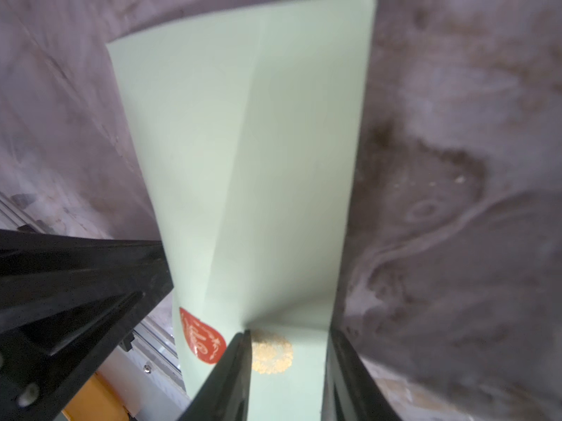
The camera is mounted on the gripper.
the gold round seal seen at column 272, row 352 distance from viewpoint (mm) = 102
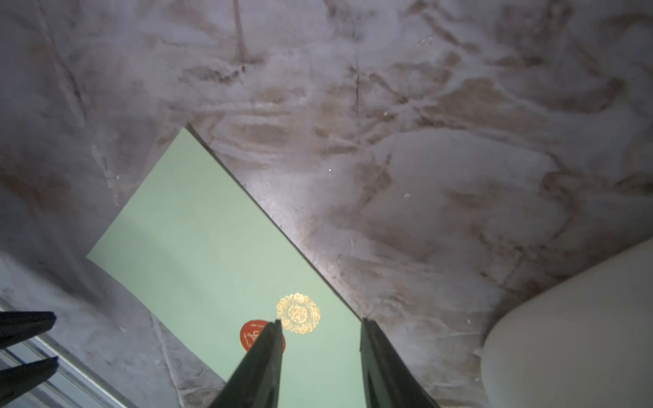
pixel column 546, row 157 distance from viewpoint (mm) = 95
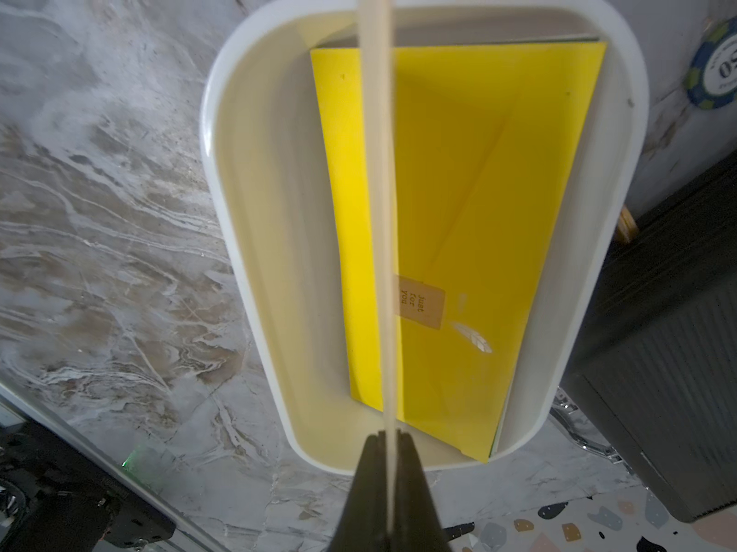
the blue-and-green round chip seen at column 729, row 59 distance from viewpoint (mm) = 149
